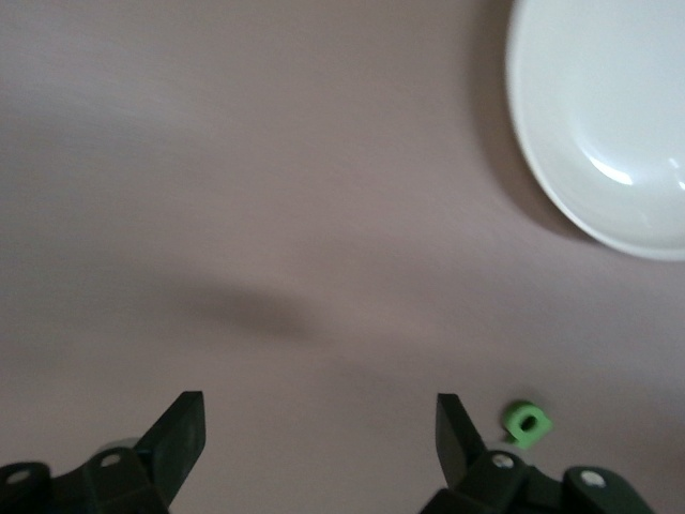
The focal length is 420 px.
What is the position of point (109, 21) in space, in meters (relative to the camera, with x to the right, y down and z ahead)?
(-0.117, -0.119, 0.203)

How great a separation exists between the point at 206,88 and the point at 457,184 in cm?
14.4

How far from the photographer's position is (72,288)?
225 millimetres

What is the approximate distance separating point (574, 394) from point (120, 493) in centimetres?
26.8

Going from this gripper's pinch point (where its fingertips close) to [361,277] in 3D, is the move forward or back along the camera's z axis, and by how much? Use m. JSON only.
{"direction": "forward", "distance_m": 0.075}

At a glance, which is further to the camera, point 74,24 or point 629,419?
point 629,419

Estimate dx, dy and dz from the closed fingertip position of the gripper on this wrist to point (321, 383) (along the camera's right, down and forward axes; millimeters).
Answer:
(-4, 11, 84)

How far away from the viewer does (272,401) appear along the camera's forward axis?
0.813ft

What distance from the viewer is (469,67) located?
223 millimetres

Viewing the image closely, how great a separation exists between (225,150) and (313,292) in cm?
9.1

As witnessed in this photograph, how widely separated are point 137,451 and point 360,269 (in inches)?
5.84

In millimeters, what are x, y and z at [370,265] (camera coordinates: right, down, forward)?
(14, 2, 238)

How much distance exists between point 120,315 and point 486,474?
20.7 cm

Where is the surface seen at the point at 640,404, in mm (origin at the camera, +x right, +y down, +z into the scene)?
(196, 95, 273)

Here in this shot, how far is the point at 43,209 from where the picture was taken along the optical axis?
8.52 inches

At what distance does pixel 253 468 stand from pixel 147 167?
0.615ft

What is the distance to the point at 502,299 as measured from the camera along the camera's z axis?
9.83 inches

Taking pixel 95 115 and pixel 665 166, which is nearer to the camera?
pixel 95 115

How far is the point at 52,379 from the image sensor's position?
0.233 meters

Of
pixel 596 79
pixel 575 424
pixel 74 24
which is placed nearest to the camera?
pixel 74 24

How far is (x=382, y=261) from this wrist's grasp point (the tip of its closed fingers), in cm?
10.2

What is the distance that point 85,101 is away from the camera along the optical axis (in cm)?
20.9

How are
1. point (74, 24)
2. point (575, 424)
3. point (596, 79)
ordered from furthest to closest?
point (575, 424) > point (596, 79) > point (74, 24)

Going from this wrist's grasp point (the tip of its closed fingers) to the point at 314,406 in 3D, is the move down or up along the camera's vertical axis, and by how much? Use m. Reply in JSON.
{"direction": "down", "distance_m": 0.025}

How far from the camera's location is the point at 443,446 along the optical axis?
0.457 feet

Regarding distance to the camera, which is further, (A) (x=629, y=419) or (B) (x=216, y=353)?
(A) (x=629, y=419)

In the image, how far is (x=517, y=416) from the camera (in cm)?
25.8
